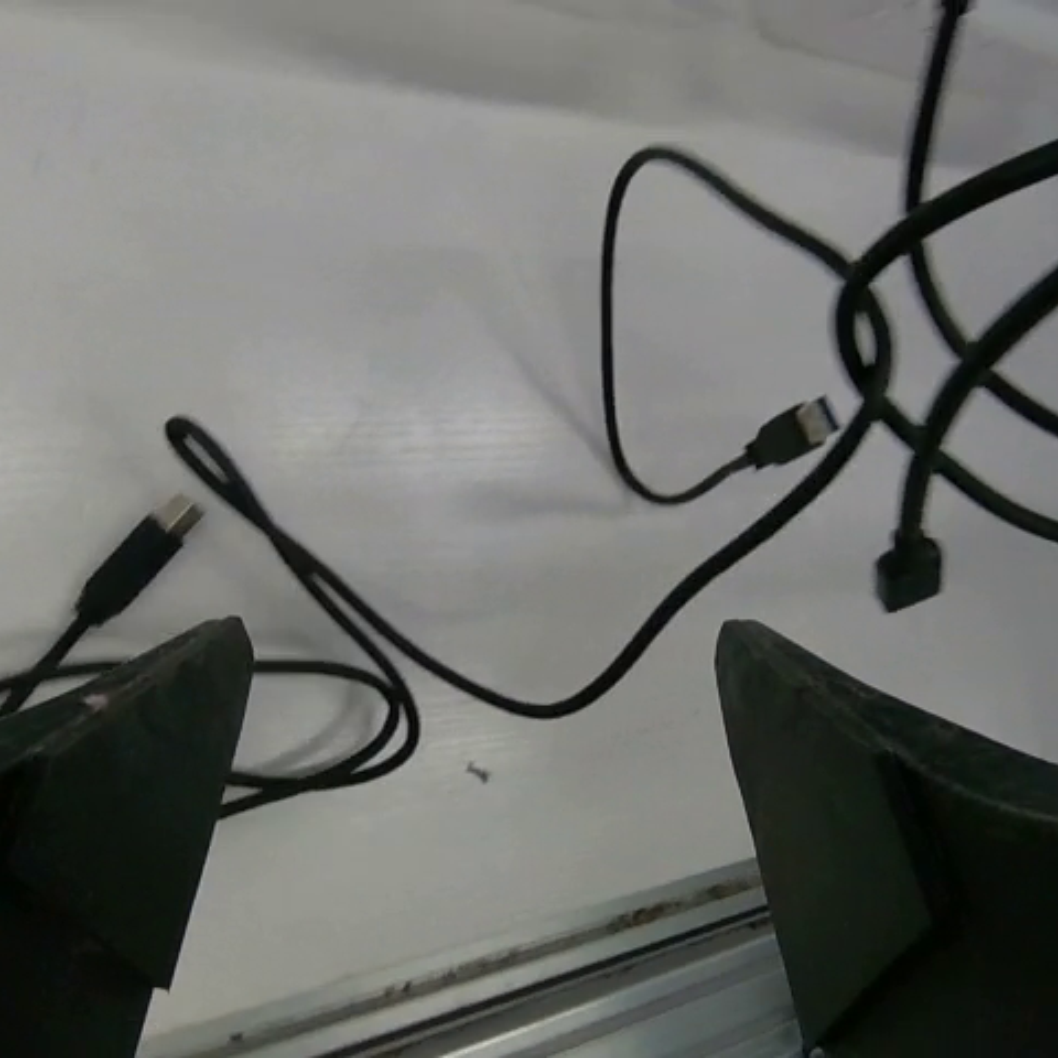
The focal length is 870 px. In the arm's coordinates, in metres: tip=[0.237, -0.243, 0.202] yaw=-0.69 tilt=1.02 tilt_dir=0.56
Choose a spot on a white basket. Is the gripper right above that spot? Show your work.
White basket: at (1021, 42)
Going straight down, the gripper lands at: (266, 611)
Offset right in the picture ≈ 0.297 m
Offset up in the picture ≈ 0.242 m
Picture right, in the arm's axes = (cos(yaw), sin(yaw)) = (cos(-0.69), sin(-0.69)) = (0.771, -0.637)
Picture up, in the arm's axes = (-sin(yaw), cos(yaw)) = (0.637, 0.771)
Move = offset right × picture right + offset up × picture up = 0.297 × (0.771, -0.637) + 0.242 × (0.637, 0.771) = (0.383, -0.003) m
Goal = tip + move = (0.237, -0.243) + (0.383, -0.003) = (0.620, -0.246) m
Distance to move = √(0.383² + (-0.003)²) = 0.383 m
Lined up (within 0.02 m)? 0.383 ≥ 0.02, so no
